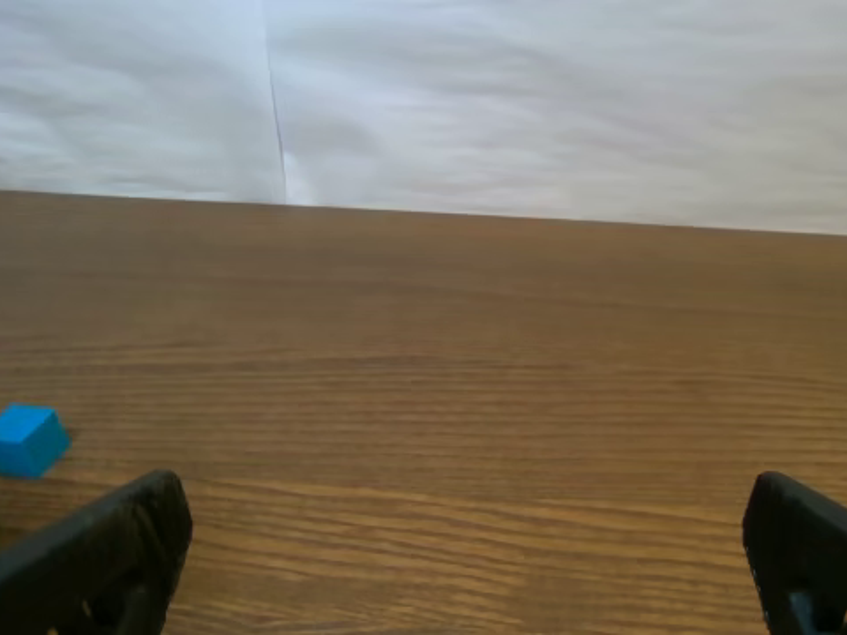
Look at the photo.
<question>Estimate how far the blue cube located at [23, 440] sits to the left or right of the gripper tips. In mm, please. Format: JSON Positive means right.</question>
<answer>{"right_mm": -237}</answer>
